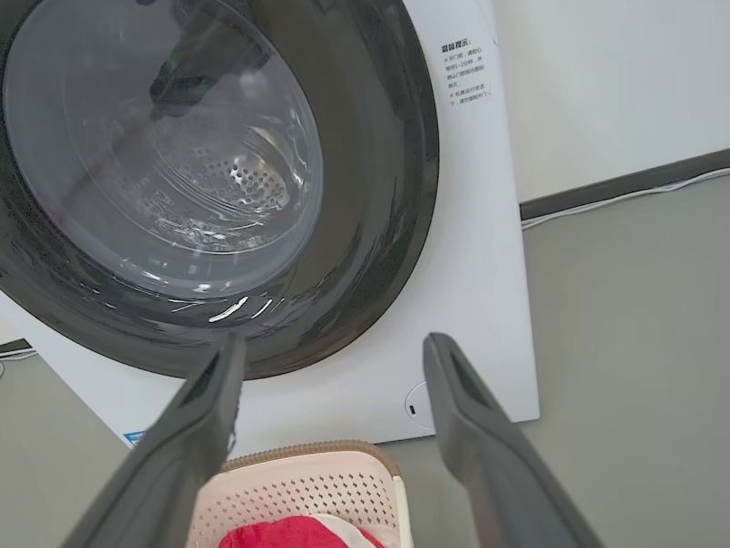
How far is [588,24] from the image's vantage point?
92.1cm

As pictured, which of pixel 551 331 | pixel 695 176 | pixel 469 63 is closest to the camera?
pixel 469 63

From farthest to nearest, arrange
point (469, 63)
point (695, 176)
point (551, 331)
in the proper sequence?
point (695, 176)
point (551, 331)
point (469, 63)

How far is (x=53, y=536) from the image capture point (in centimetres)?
72.8

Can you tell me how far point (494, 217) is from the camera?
466mm

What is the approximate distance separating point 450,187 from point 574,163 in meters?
0.768

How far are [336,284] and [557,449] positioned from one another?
1.281ft

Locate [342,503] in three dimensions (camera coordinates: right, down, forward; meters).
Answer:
(-0.029, 0.290, 0.546)

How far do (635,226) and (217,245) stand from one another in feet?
2.880

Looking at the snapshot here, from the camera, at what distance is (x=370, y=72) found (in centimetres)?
36.3

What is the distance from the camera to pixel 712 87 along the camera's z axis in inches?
38.64

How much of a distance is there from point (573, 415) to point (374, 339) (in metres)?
0.326

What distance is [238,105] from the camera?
1.431 feet

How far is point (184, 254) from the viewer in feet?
1.689

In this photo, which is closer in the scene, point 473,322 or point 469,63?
point 469,63

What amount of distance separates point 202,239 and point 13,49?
24.3 cm

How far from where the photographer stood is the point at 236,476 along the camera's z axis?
21.28 inches

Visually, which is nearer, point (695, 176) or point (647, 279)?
point (647, 279)

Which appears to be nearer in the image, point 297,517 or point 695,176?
point 297,517

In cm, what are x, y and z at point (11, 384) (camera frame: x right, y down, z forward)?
(-111.9, 34.6, 129.3)

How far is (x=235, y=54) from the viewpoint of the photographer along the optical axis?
0.405 meters

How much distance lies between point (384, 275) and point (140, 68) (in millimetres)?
305

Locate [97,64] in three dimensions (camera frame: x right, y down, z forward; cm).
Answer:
(-25.1, -19.7, 41.1)
